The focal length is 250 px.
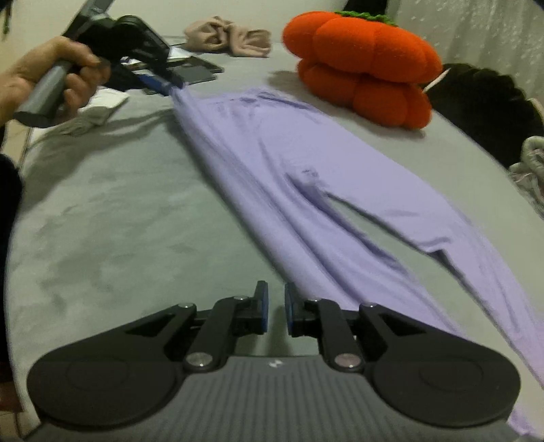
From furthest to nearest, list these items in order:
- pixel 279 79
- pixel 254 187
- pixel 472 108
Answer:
pixel 472 108
pixel 279 79
pixel 254 187

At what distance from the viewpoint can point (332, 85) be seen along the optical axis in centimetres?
49.1

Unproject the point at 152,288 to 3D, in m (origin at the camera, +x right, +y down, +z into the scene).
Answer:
(-0.092, 0.048, 0.173)

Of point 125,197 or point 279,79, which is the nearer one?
point 125,197

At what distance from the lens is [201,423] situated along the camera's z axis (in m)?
0.036

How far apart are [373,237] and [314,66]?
0.474 metres

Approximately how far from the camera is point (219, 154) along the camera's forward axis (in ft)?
0.871

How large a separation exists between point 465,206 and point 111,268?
0.511 meters

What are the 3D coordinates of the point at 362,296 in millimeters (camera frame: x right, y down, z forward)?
(66, 53, 176)

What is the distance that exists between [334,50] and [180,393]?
20.96 inches

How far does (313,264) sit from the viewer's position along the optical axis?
0.198 m

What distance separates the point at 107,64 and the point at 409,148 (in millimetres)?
535

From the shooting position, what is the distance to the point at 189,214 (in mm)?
229

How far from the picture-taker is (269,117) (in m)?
0.379

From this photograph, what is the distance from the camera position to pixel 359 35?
0.359 m

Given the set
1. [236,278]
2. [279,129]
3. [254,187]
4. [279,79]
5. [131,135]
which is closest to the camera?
[236,278]

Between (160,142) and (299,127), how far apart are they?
0.211 meters

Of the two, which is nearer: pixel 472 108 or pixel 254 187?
pixel 254 187

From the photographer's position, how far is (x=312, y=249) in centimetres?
21.7

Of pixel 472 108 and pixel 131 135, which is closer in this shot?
pixel 131 135

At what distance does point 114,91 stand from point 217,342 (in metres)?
0.478

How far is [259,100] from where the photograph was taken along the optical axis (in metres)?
0.411

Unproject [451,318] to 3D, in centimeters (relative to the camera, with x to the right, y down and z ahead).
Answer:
(18.4, 9.6, 20.2)
